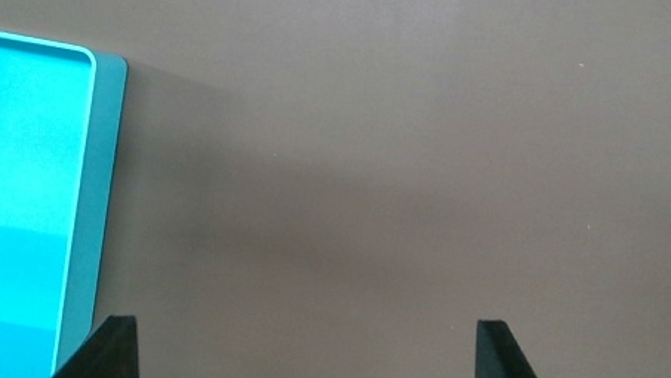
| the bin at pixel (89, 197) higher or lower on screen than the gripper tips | higher |
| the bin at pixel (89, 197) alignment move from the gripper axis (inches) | left by 9, down by 2 |
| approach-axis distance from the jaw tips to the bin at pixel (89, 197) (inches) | 14 |
